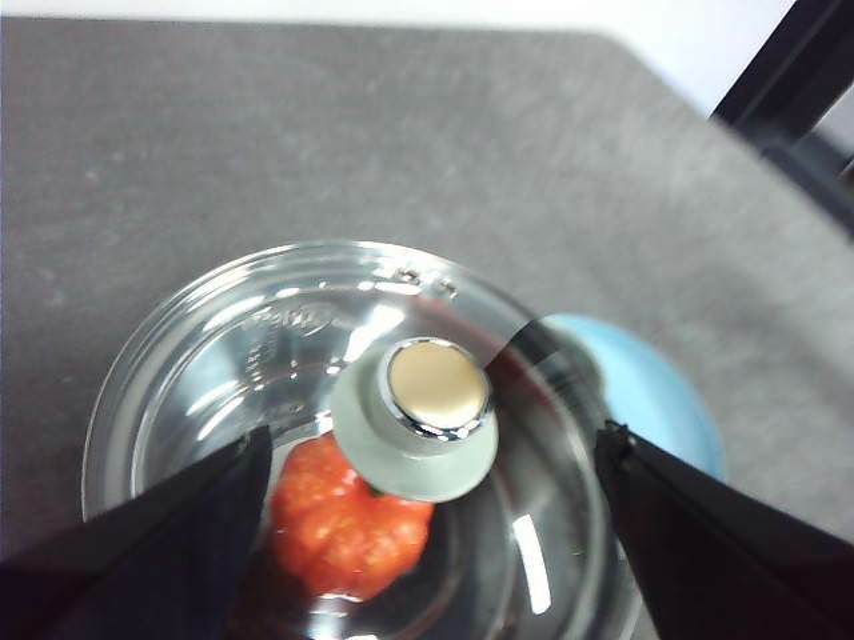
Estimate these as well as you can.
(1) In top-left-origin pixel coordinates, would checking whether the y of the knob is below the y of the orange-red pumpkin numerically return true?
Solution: yes
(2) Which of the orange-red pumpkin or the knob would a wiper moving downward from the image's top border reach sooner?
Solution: the knob
